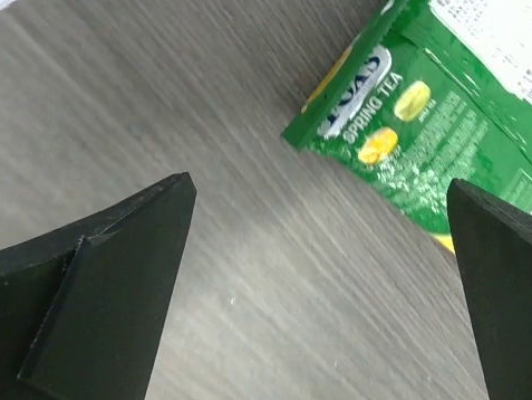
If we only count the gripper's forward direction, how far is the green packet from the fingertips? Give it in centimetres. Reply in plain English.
5.4 cm in the pointing direction.
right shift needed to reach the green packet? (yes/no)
Yes.
